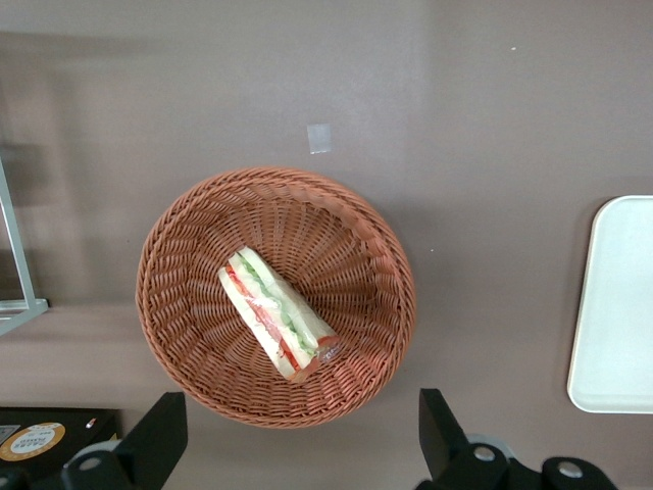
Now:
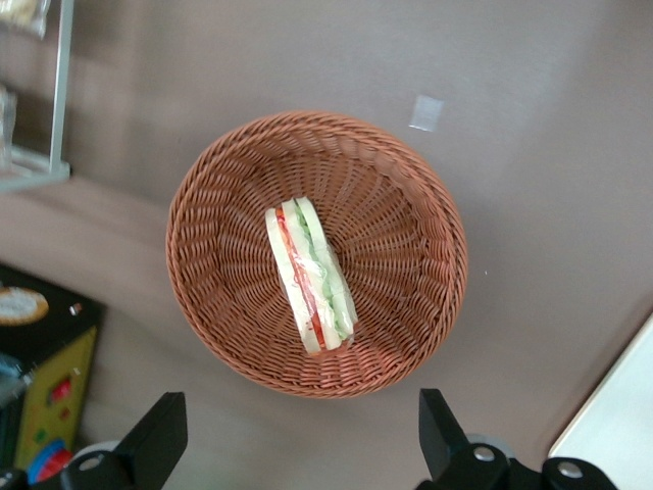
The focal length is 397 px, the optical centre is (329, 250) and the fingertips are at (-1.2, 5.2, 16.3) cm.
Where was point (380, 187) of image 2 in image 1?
[306, 214]
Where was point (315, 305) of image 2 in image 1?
[279, 334]
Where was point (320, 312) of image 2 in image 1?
[286, 339]
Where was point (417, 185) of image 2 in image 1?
[331, 200]
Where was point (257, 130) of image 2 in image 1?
[181, 207]
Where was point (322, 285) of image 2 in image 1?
[280, 315]
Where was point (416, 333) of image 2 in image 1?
[390, 326]
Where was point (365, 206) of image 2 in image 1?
[301, 235]
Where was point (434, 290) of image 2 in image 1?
[388, 283]
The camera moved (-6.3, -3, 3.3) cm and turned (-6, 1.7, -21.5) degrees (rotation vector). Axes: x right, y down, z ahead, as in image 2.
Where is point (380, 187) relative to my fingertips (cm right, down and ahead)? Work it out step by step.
Match in image 1: (306, 214)
Lens distortion: small
Corrected for the turn = (306, 214) rotated by (6, -1.7, 21.5) degrees = (317, 164)
Shift in x = 317 - 380 = -63 px
Pixels from centre = 317 - 329 = -12 px
Depth = (focal length * move right - pixels from centre * move ahead) / shift = (397 * (-6.3) - (-12) * 3.3) / (-63) = (-2501.1 - (-39.6)) / (-63) = -2461.5 / (-63) = 39.1 cm
Right of the camera = (x - centre x) * depth / focal length = (380 - 329) * 39.1 / 397 = 5.0 cm
Down from the camera = (y - centre y) * depth / focal length = (187 - 250) * 39.1 / 397 = -6.2 cm
From the fingertips = (right, down, depth) - fingertips = (5.0, -6.2, 39.1) - (-1.2, 5.2, 16.3) = (6.2, -11.4, 22.8) cm
If I closed now, would that point be between the fingertips? no
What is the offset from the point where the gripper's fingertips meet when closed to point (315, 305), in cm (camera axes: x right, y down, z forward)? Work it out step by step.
Match in image 1: (279, 334)
Lens distortion: small
Corrected for the turn = (279, 334) rotated by (6, -1.7, 21.5) degrees = (249, 267)
Shift in x = 249 - 315 = -66 px
Pixels from centre = 249 - 329 = -80 px
Depth = (focal length * move right - pixels from centre * move ahead) / shift = (397 * (-6.3) - (-80) * 3.3) / (-66) = (-2501.1 - (-264)) / (-66) = -2237.1 / (-66) = 33.9 cm
Right of the camera = (x - centre x) * depth / focal length = (315 - 329) * 33.9 / 397 = -1.2 cm
Down from the camera = (y - centre y) * depth / focal length = (305 - 250) * 33.9 / 397 = 4.7 cm
From the fingertips = (right, down, depth) - fingertips = (-1.2, 4.7, 33.9) - (-1.2, 5.2, 16.3) = (0.0, -0.5, 17.6) cm
If I closed now, would that point be between the fingertips? no
